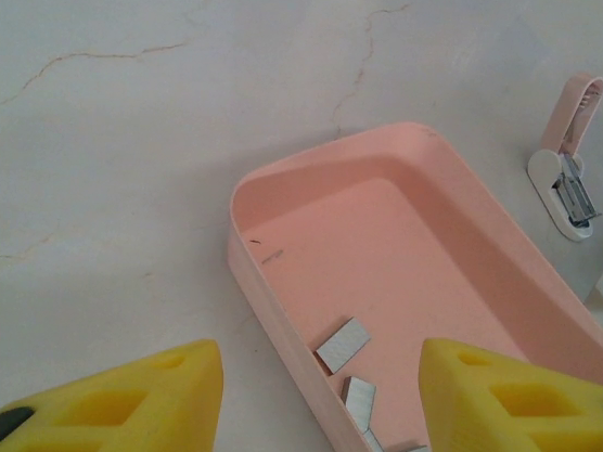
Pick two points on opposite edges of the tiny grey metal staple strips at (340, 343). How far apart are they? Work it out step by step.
Real size ≈ 1.3 cm
Opposite edges: (332, 335), (353, 356)
Size in pixels = √((353 - 332)² + (356 - 335)²) = 30 px
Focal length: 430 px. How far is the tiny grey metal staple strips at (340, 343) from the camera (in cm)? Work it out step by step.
Depth = focal length · real size / size in pixels = 430 · 1.3 / 30 = 18.6 cm
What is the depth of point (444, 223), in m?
0.239
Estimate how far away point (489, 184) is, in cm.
29.2
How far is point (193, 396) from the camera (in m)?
0.075
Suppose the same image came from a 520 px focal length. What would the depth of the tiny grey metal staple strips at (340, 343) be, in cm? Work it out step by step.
Depth = focal length · real size / size in pixels = 520 · 1.3 / 30 = 22.5 cm
